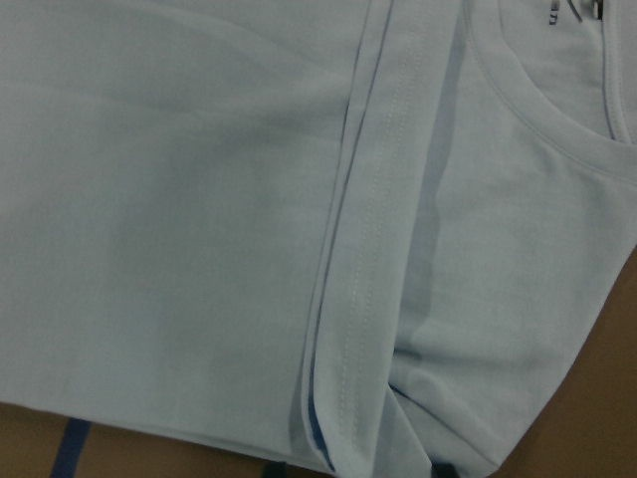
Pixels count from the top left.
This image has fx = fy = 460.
Input: Need depth of pixel (93, 230) from the camera.
1) 58.8 cm
2) 21.0 cm
3) 35.1 cm
Output: 2
Input: Judge whether pixel (585, 112) lies more than 14 cm away from the camera.
1) No
2) Yes
Output: 2
Input: So how far is pixel (24, 346) from pixel (14, 310)?
Output: 1.7 cm
Input: Give the depth of pixel (14, 310) relative to the camera.
1) 20.1 cm
2) 29.7 cm
3) 9.2 cm
4) 13.6 cm
Output: 1
Input: depth from camera for pixel (64, 40)
1) 23.0 cm
2) 34.7 cm
Output: 1
Input: Say the depth of pixel (252, 92).
1) 22.6 cm
2) 90.0 cm
3) 45.1 cm
4) 179.8 cm
Output: 1
